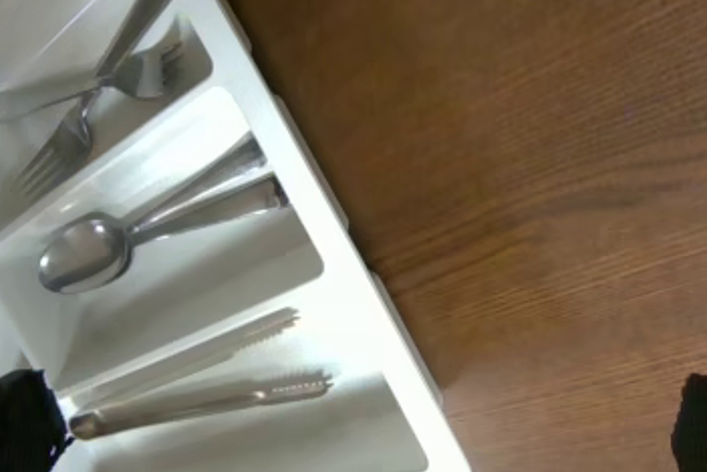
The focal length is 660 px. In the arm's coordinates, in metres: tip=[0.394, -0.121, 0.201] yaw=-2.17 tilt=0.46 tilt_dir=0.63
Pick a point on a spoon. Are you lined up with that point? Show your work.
Spoon: at (135, 77)
Going straight down, the gripper lands at: (571, 126)
Error right in the image ≈ -0.228 m
Error up in the image ≈ 0.007 m
Image right, in the arm's axes = (cos(yaw), sin(yaw)) = (cos(-2.17), sin(-2.17)) = (-0.564, -0.826)
Image up, in the arm's axes = (-sin(yaw), cos(yaw)) = (0.826, -0.564)
Move = error right * image right + error up * image up = -0.228 * (-0.564, -0.826) + 0.007 * (0.826, -0.564) = (0.134, 0.184) m
New position = tip + move = (0.394, -0.121) + (0.134, 0.184) = (0.528, 0.063) m
Distance to move = sqrt(0.134^2 + 0.184^2) = 0.228 m
Lined up (within 0.02 m)? 0.228 >= 0.02, so no
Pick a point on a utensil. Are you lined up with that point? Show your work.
Utensil: at (99, 422)
Going straight down, the gripper lands at: (571, 126)
Error right in the image ≈ -0.295 m
Error up in the image ≈ -0.240 m
Image right, in the arm's axes = (cos(yaw), sin(yaw)) = (cos(-2.17), sin(-2.17)) = (-0.564, -0.826)
Image up, in the arm's axes = (-sin(yaw), cos(yaw)) = (0.826, -0.564)
Move = error right * image right + error up * image up = -0.295 * (-0.564, -0.826) + (-0.240) * (0.826, -0.564) = (-0.032, 0.379) m
New position = tip + move = (0.394, -0.121) + (-0.032, 0.379) = (0.362, 0.258) m
Distance to move = sqrt((-0.032)^2 + 0.379^2) = 0.380 m
Lined up (within 0.02 m)? 0.380 >= 0.02, so no
